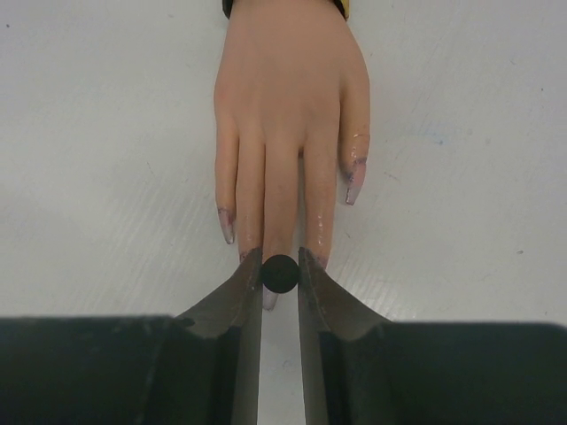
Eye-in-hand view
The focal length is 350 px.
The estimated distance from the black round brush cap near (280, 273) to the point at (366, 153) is 9.4 cm.
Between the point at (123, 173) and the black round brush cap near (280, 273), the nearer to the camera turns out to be the black round brush cap near (280, 273).
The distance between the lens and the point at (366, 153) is 19.0 cm.
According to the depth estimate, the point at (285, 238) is 18.2 cm from the camera.
